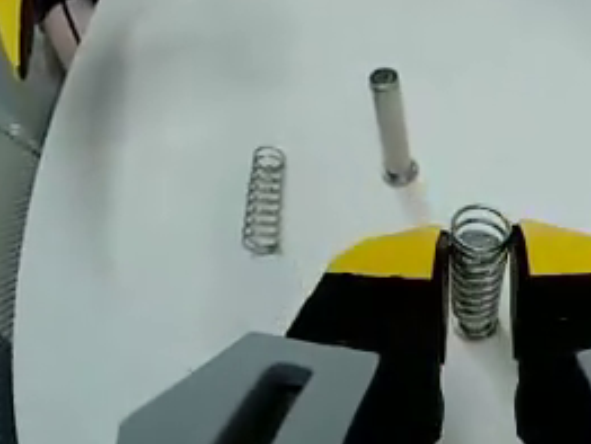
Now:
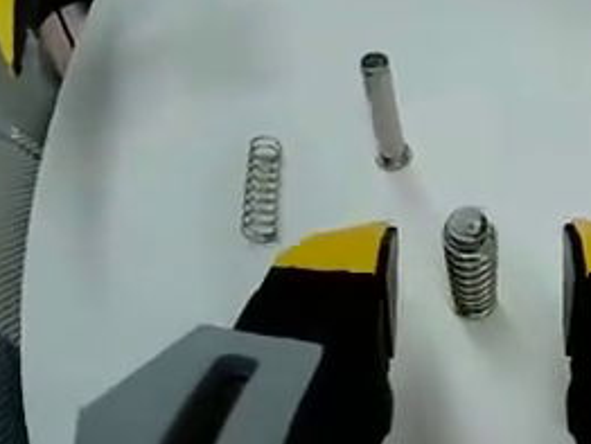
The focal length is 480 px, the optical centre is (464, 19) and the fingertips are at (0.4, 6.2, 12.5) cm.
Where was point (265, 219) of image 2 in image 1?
[267, 230]
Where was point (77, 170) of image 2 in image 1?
[79, 168]
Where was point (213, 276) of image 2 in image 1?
[214, 285]
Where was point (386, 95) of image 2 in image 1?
[395, 112]
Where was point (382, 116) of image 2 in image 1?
[390, 132]
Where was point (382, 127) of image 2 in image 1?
[389, 143]
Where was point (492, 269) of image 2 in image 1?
[499, 291]
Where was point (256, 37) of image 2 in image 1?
[265, 41]
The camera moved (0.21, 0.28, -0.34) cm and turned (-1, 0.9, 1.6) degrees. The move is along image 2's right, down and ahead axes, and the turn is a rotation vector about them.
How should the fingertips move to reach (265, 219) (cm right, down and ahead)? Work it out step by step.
Same point in image 1: (267, 230)
Lens distortion: too large to triangulate
Depth by eye ~ 18.5 cm
Right of the camera ~ -8.8 cm
Down from the camera ~ 8.8 cm
Offset = (right, down, depth) - fingertips = (-8.8, 8.8, 18.5) - (0.4, 6.2, 12.5) = (-9.2, 2.6, 6.0) cm
Between the fingers? no
